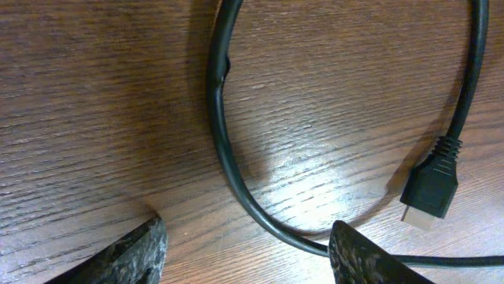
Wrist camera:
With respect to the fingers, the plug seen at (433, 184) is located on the right.
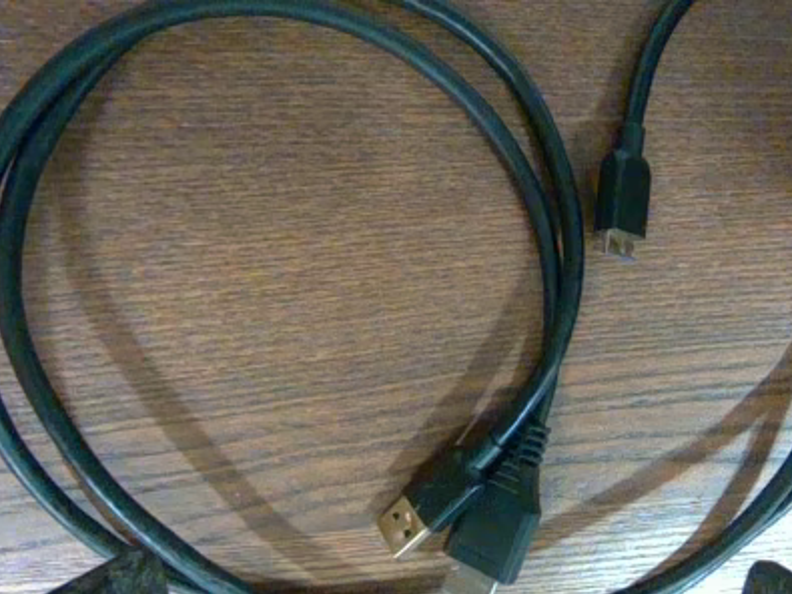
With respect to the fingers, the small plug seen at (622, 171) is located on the right.
